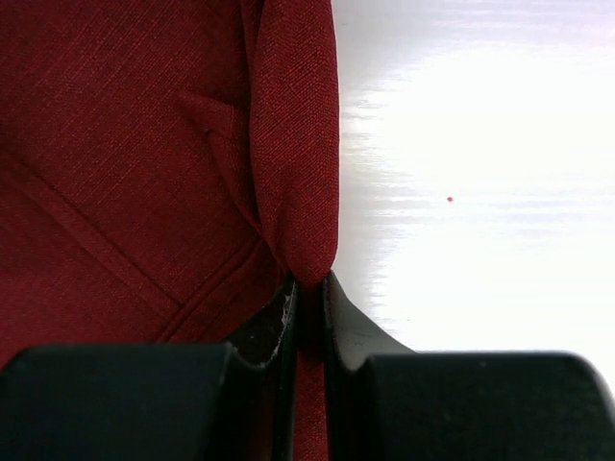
farther from camera (point <257, 360> vs point <491, 107>) ... point <491, 107>
farther from camera (point <83, 161> vs point <302, 17>) ... point <83, 161>
farther from camera (point <366, 219> vs point <262, 106>) ... point <366, 219>
camera range to point <382, 49> ... 142 mm
